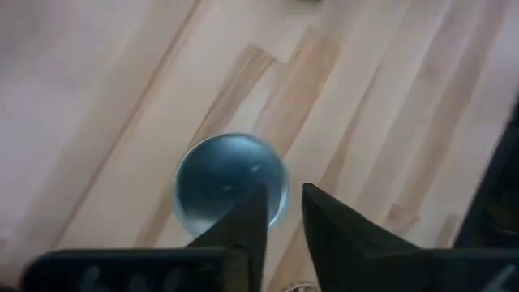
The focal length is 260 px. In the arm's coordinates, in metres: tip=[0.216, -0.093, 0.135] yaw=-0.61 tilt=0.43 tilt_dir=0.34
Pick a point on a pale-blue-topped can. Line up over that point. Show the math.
Pale-blue-topped can: at (231, 178)
Spot straight below the gripper: (258, 180)
Error right in the picture: about -0.016 m
Error up in the picture: about 0.001 m
Picture right, in the arm's axes = (cos(yaw), sin(yaw)) = (cos(-0.61), sin(-0.61)) = (0.820, -0.573)
Picture up, in the arm's axes = (-sin(yaw), cos(yaw)) = (0.573, 0.820)
Move = error right * picture right + error up * picture up = -0.016 * (0.820, -0.573) + 0.001 * (0.573, 0.820) = (-0.013, 0.010) m
Goal = tip + move = (0.216, -0.093) + (-0.013, 0.010) = (0.203, -0.083) m
Distance to move = sqrt((-0.013)^2 + 0.010^2) = 0.016 m
Lined up already (within 0.02 m)? 0.016 < 0.02, so yes
